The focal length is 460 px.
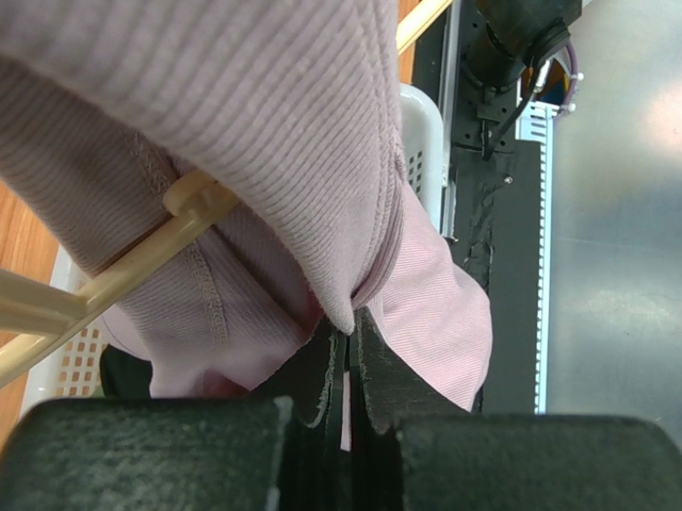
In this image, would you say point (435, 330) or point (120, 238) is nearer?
point (120, 238)

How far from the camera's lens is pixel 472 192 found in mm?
485

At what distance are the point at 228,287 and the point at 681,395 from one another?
1.757 ft

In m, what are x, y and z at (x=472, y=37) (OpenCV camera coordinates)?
(0.149, -0.246, 0.516)

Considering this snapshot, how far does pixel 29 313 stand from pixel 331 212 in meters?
0.058

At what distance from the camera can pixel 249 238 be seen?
0.118m

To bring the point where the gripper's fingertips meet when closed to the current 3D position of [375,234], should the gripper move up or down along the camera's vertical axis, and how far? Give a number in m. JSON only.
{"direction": "up", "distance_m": 0.025}

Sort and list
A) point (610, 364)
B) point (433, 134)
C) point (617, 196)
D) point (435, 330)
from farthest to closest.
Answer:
point (617, 196)
point (610, 364)
point (433, 134)
point (435, 330)

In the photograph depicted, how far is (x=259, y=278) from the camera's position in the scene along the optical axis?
12.8cm

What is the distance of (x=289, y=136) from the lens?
7.0 centimetres

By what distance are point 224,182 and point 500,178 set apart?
46.8 centimetres

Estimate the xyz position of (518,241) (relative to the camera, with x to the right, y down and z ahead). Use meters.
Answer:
(0.187, -0.015, 0.479)

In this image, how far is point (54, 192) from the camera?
87 millimetres

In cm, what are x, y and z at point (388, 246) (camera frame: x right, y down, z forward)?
(1.3, -0.3, 13.0)

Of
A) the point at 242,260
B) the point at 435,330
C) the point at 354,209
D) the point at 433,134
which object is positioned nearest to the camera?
the point at 354,209

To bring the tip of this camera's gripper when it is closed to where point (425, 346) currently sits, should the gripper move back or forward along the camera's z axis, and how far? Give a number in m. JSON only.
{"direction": "forward", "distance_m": 0.109}

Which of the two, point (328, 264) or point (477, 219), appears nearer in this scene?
point (328, 264)

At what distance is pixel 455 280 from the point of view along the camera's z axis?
29.6 centimetres

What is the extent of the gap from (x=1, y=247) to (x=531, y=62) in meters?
0.504

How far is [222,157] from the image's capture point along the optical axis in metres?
0.063

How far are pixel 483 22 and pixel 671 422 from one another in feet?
1.565

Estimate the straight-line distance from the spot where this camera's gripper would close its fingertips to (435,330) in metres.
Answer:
0.132

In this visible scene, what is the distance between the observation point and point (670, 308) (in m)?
0.488

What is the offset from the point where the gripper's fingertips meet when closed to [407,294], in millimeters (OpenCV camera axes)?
(35, 2, 110)

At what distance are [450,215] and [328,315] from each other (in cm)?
38.6

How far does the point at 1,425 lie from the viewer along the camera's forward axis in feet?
1.252
